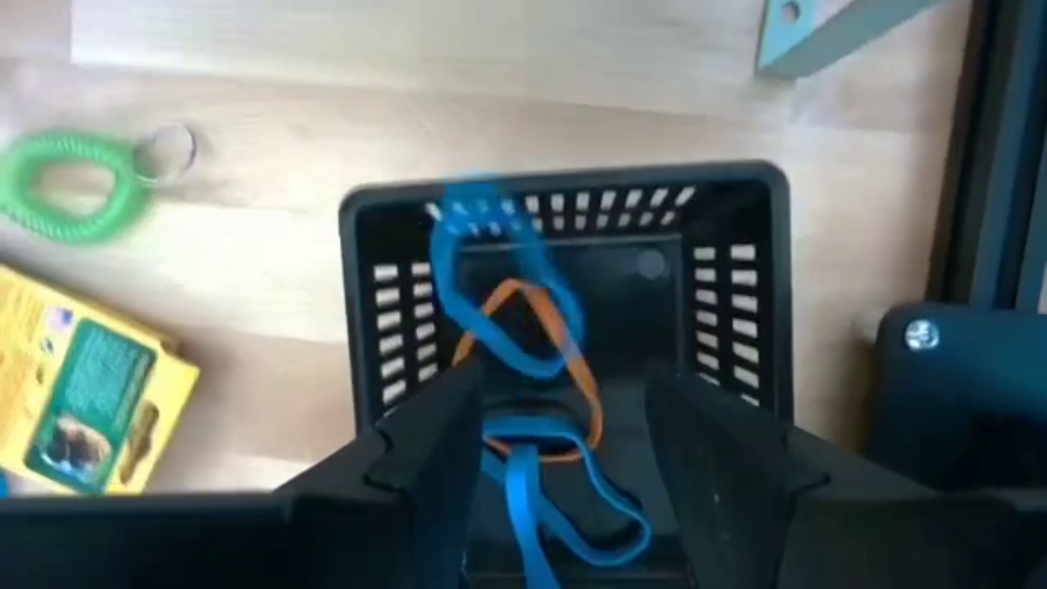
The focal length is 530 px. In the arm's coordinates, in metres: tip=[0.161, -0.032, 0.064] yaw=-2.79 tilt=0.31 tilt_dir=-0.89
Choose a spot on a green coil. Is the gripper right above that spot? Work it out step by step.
Green coil: pixel (74, 180)
Going straight down, the gripper lands at: (574, 333)
Error right in the picture ≈ -0.187 m
Error up in the picture ≈ 0.053 m
Picture right, in the arm's axes = (cos(yaw), sin(yaw)) = (cos(-2.79), sin(-2.79)) = (-0.939, -0.344)
Picture up, in the arm's axes = (-sin(yaw), cos(yaw)) = (0.344, -0.939)
Move = error right · picture right + error up · picture up = -0.187 · (-0.939, -0.344) + 0.053 · (0.344, -0.939) = (0.194, 0.015) m
Target = tip + move = (0.161, -0.032) + (0.194, 0.015) = (0.355, -0.017) m
Distance to move = √(0.194² + 0.015²) = 0.195 m
Lined up (within 0.02 m)? 0.195 ≥ 0.02, so no
